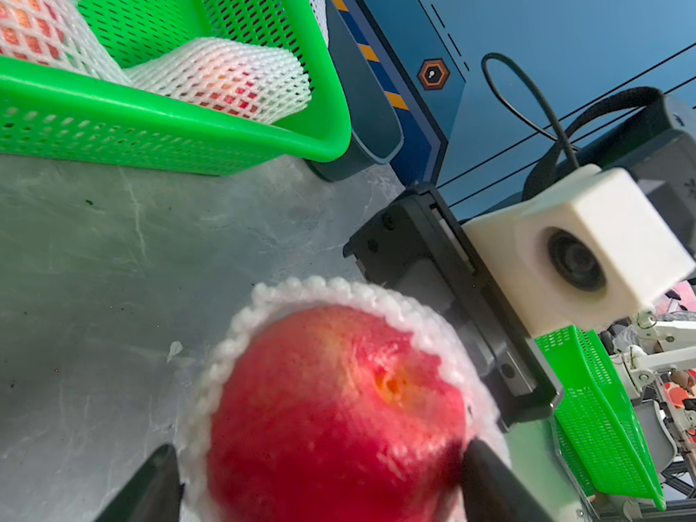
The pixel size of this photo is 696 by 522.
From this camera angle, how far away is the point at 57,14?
18.3 cm

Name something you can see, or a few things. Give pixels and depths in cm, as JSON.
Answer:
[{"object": "small red apple", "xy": [334, 442], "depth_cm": 8.3}]

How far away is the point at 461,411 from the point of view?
0.097m

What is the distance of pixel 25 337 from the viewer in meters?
0.192

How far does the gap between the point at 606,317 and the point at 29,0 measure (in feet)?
0.800

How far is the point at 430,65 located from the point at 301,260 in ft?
1.315

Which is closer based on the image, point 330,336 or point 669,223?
point 330,336

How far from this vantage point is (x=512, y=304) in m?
0.187

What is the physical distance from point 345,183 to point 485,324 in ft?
1.158

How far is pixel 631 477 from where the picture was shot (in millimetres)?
796

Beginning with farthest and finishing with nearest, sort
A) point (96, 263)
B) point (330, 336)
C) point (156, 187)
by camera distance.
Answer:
1. point (156, 187)
2. point (96, 263)
3. point (330, 336)

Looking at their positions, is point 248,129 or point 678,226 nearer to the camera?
point 678,226

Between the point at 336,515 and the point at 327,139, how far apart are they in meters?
0.245

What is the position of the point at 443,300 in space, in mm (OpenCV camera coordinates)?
(37, 14, 175)

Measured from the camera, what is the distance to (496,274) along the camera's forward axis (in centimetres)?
18.4

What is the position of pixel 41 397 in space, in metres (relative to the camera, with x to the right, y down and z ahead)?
(-0.137, 0.056, 0.191)

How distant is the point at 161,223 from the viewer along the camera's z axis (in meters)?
0.275

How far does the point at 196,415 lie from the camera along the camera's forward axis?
89mm
